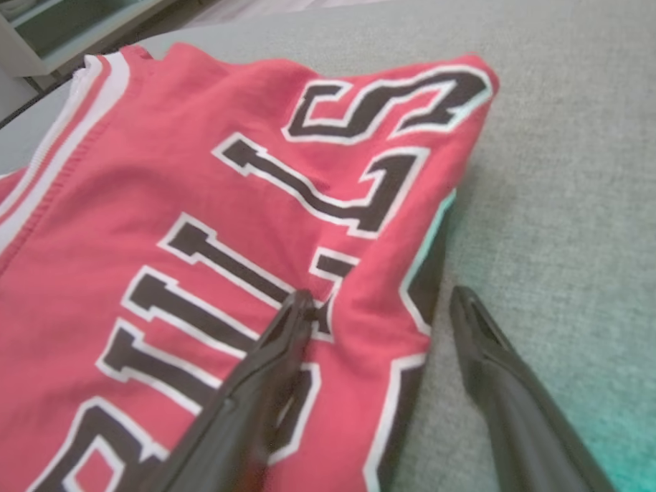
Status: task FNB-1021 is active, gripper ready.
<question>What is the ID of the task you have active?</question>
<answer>FNB-1021</answer>
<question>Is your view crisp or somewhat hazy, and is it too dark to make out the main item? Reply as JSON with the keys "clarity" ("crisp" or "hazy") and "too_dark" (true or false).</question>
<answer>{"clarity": "hazy", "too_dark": false}</answer>
<question>Which is the far one, pixel (601,384) or pixel (339,71)?</question>
<answer>Pixel (339,71).</answer>
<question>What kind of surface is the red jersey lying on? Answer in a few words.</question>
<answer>Grey woven fabric, like upholstery</answer>
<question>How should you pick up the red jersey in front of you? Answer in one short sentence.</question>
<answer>Pinch a fold of the cloth firmly and lift it slowly so it doesn't slip or snag.</answer>
<question>Given 9.2 centimeters, is the folded red garment at (168,200) nearer the camera than that? Answer yes or no.</question>
<answer>No.</answer>
<question>Is it pixel (510,439) or pixel (350,183) that's closer to the camera?</question>
<answer>Pixel (510,439).</answer>
